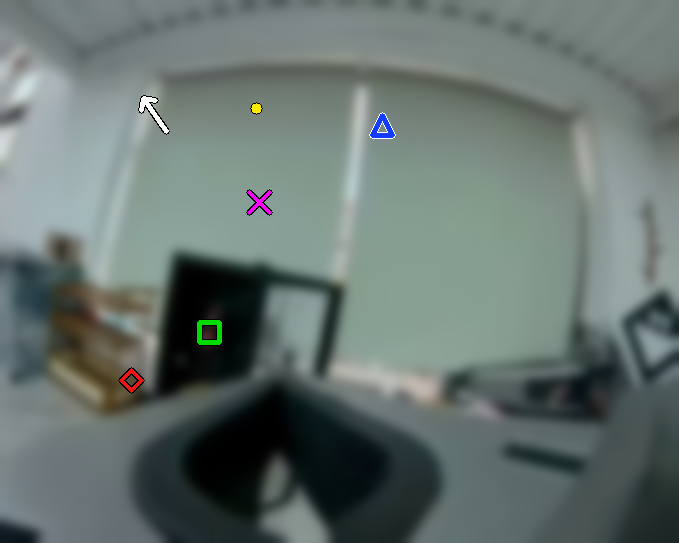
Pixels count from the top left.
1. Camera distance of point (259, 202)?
1.55 m
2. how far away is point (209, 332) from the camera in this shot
0.88 m
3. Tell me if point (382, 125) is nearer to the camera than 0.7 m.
No
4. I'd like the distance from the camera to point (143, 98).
1.46 m
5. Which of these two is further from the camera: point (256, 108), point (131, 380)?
Point (256, 108)
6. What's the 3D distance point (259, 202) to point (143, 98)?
1.52 m
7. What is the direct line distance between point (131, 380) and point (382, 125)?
2.40 m
